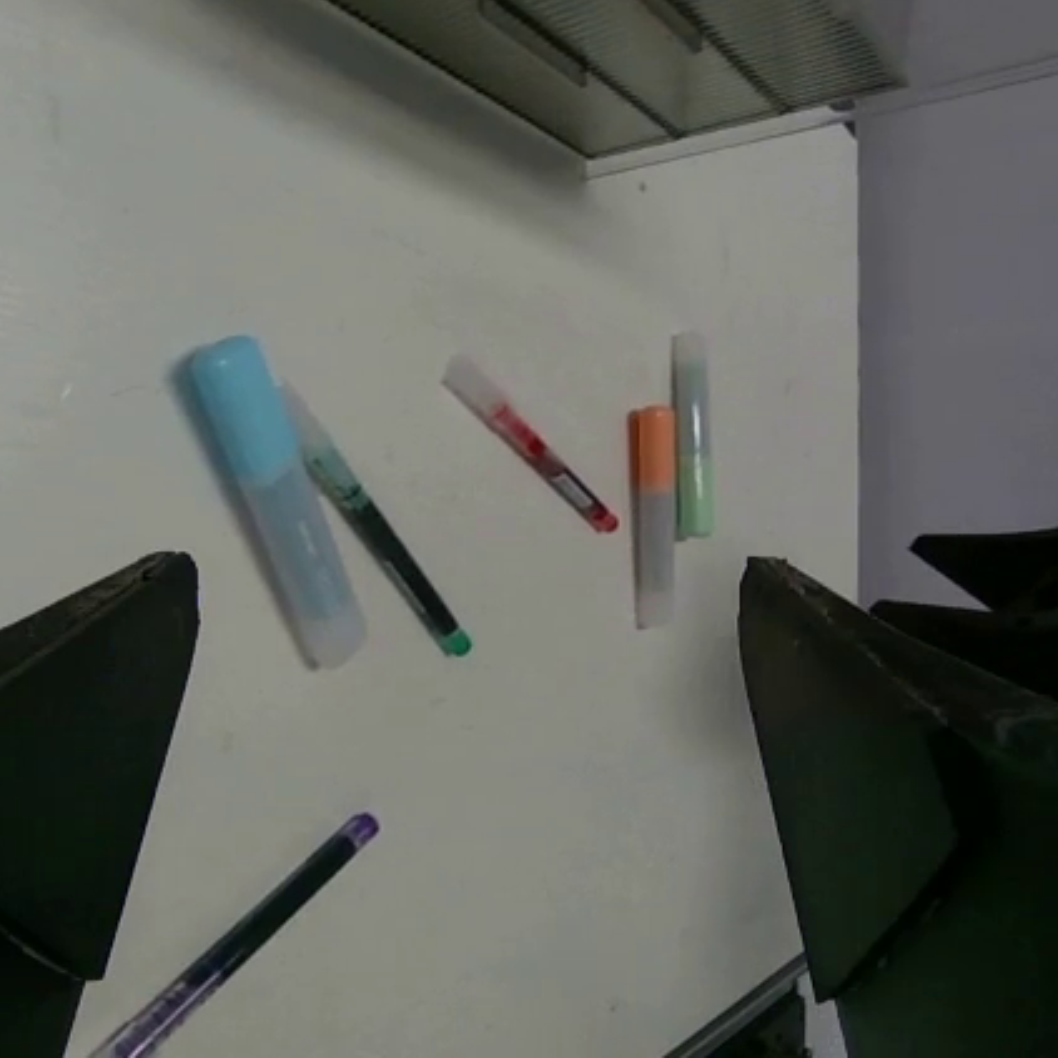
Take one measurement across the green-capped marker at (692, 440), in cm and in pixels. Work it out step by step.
Actual size ~ 12.0 cm
Endpoints: (690, 334), (695, 537)
Apparent size = sqrt((695 - 690)**2 + (537 - 334)**2) = 203 px
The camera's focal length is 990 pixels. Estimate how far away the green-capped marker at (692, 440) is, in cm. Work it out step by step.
Distance from the camera = focal length * actual size / apparent size = 990 * 12.0 / 203 = 58.5 cm
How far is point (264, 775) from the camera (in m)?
0.328
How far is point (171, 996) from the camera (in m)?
0.293
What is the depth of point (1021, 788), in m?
0.068
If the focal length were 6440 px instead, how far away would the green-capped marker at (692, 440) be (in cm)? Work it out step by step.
Distance from the camera = focal length * actual size / apparent size = 6440 * 12.0 / 203 = 380.7 cm
